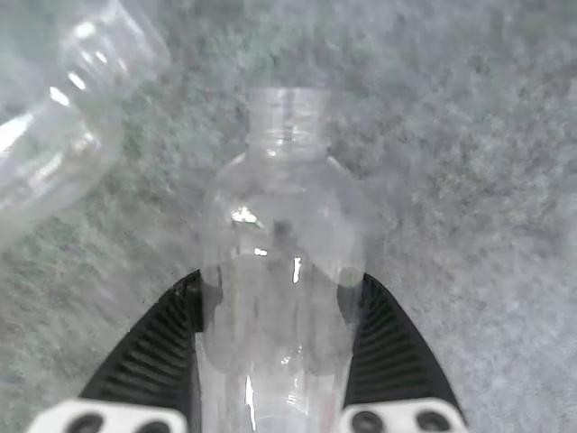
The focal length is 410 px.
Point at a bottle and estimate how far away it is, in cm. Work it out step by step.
Position in the image: (287, 218)
Edge pixels: (203, 259), (364, 263)
Span in pixels = sqrt((364 - 203)^2 + (263 - 259)^2) = 161 px
True span ≈ 4.8 cm
Depth = focal length * true span / span in pixels = 410 * 4.8 / 161 = 12.2 cm
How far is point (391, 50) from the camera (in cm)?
10.5
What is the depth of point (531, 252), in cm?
13.1
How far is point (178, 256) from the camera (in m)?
0.12
